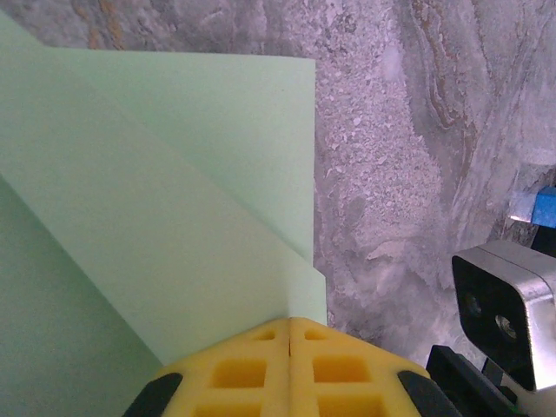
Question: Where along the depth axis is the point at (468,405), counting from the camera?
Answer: The depth is 14.1 cm.

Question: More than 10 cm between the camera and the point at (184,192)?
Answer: no

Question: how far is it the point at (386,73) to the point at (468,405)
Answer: I'd say 13.8 cm.

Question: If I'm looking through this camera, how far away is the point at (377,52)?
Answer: Somewhere near 11.5 cm.

